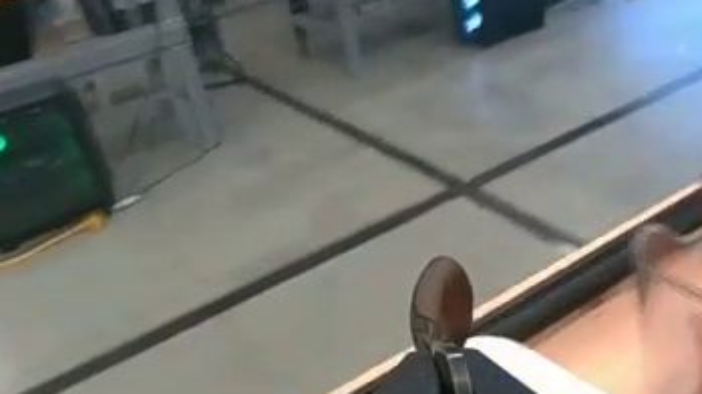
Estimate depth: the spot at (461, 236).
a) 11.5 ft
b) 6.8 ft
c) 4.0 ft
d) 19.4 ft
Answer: b)
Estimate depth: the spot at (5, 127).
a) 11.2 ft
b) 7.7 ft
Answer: b)
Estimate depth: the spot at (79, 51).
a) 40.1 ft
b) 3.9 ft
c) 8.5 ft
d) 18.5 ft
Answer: c)
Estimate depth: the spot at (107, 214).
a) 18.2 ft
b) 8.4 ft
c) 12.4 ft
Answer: b)
